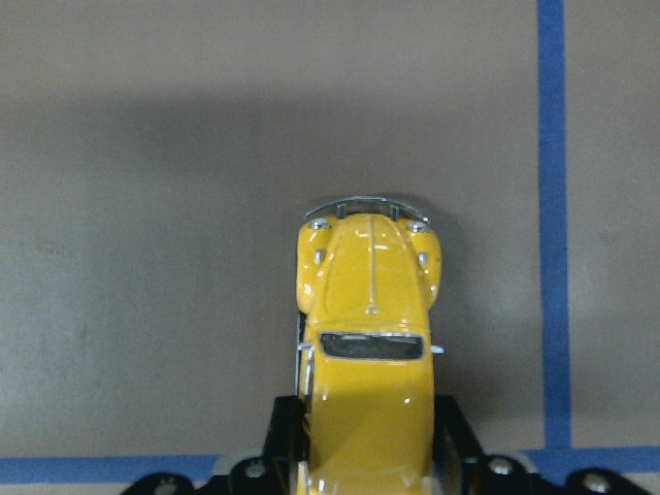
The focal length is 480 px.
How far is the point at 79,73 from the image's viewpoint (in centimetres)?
18.3

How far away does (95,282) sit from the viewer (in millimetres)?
183

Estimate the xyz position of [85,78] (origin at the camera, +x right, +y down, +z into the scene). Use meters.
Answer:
(-0.096, -0.065, 0.183)

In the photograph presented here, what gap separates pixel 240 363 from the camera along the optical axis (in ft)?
0.602

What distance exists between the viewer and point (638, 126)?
0.183 m

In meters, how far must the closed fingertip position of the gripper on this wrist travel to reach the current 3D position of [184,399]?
0.073

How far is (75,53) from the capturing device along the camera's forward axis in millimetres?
183

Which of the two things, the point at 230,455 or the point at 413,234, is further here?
the point at 230,455

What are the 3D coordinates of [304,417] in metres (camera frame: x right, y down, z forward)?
(-0.009, 0.050, 0.141)

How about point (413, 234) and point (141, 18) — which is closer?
point (413, 234)

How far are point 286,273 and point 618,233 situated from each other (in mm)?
129

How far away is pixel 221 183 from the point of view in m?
0.183

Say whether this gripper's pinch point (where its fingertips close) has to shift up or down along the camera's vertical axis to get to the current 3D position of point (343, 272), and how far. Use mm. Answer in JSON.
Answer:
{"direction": "up", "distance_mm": 51}

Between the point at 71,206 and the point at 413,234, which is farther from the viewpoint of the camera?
the point at 71,206

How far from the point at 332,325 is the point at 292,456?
3.7cm

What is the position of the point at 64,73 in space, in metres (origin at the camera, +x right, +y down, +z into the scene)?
(-0.104, -0.067, 0.183)

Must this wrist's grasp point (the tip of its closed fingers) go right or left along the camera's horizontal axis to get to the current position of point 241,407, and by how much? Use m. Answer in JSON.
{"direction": "left", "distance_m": 0.047}

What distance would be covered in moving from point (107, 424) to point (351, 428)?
0.107 metres

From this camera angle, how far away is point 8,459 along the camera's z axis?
0.184 metres

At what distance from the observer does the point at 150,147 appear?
0.183 meters

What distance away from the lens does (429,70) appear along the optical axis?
0.183 metres

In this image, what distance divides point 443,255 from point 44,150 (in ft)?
0.521

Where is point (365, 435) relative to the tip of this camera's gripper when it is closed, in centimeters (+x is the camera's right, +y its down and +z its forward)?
(-0.3, -0.7, -2.9)

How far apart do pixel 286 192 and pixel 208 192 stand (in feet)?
0.097

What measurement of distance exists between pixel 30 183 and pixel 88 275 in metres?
0.042
